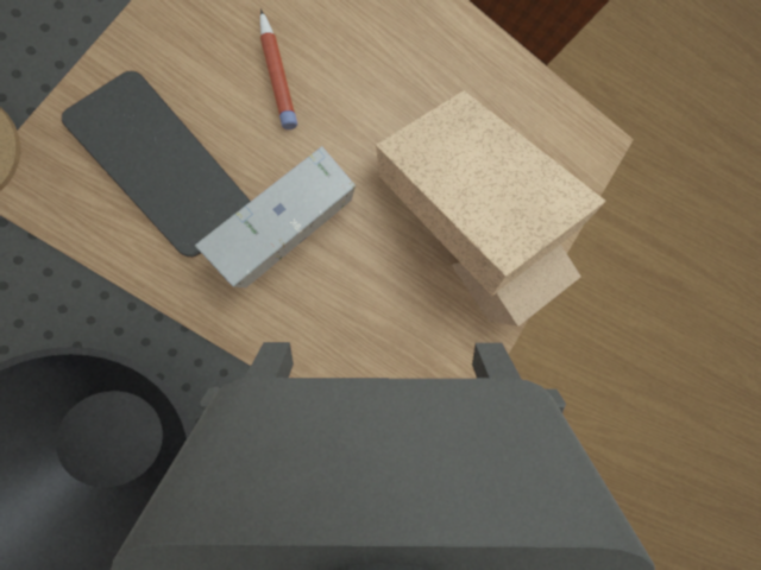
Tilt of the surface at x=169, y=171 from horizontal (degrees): 0
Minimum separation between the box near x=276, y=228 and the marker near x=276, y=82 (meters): 0.038
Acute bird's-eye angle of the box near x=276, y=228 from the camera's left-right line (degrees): 42
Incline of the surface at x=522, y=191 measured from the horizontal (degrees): 25
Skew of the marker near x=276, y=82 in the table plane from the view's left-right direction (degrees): 76
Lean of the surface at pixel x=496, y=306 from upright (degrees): 0
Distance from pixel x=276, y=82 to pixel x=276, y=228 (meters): 0.131
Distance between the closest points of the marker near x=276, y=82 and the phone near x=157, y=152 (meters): 0.061
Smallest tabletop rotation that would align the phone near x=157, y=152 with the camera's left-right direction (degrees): 49
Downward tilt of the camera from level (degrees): 80
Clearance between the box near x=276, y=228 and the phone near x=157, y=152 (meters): 0.005
